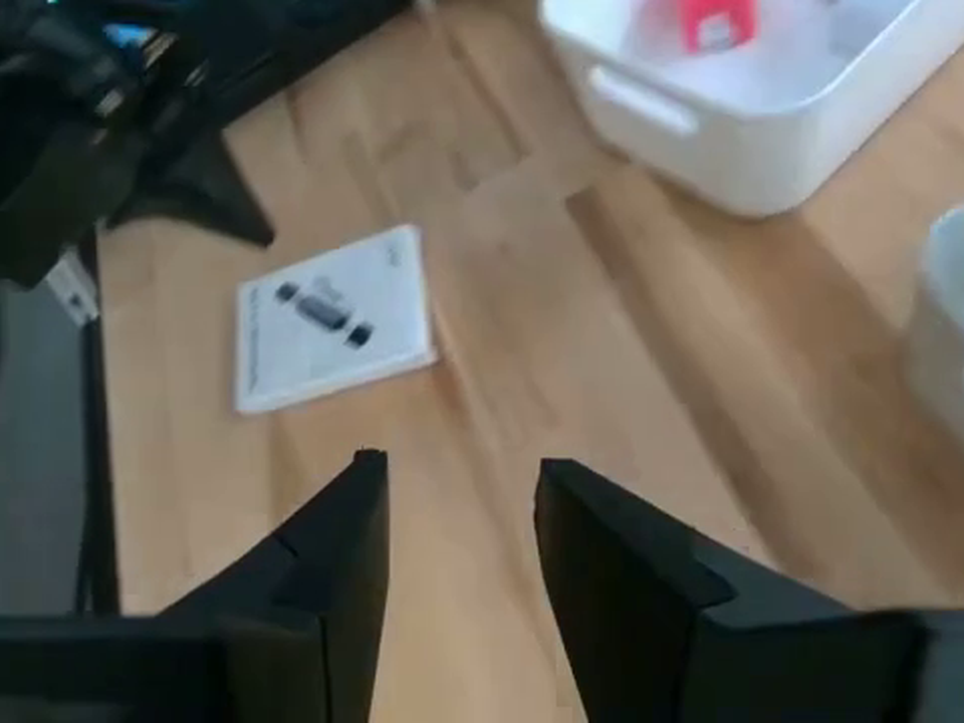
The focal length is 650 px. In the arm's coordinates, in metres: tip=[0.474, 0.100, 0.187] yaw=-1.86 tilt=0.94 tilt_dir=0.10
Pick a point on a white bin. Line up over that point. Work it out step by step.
White bin: at (746, 119)
Going straight down, the gripper lands at: (649, 606)
Error right in the image ≈ 0.072 m
Error up in the image ≈ 0.156 m
Image right, in the arm's axes = (cos(yaw), sin(yaw)) = (cos(-1.86), sin(-1.86)) = (-0.285, -0.958)
Image up, in the arm's axes = (-sin(yaw), cos(yaw)) = (0.958, -0.285)
Move = error right × image right + error up × image up = 0.072 × (-0.285, -0.958) + 0.156 × (0.958, -0.285) = (0.129, -0.113) m
New position = tip + move = (0.474, 0.100) + (0.129, -0.113) = (0.603, -0.013) m
Length of the move = √(0.129² + (-0.113)²) = 0.171 m
Lined up before moving (within 0.02 m)? 0.171 ≥ 0.02, so no
